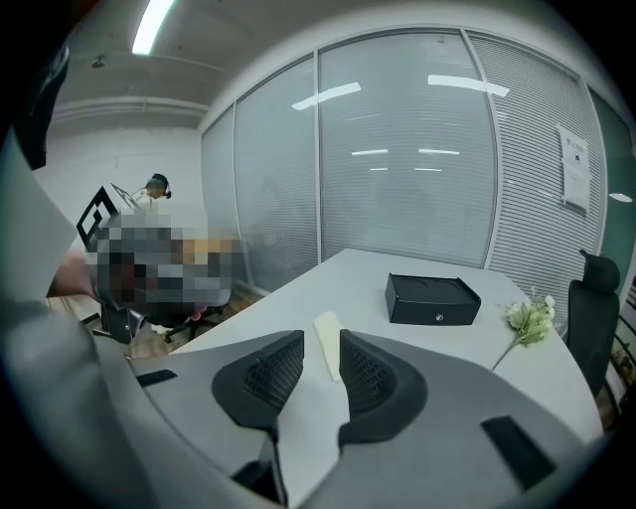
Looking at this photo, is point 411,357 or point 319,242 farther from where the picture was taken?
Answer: point 319,242
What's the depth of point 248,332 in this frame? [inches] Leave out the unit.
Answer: 13.3
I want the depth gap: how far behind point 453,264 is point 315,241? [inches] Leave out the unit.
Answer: 20.1
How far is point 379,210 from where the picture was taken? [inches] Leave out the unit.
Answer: 34.7
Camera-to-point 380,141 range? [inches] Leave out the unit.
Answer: 29.6
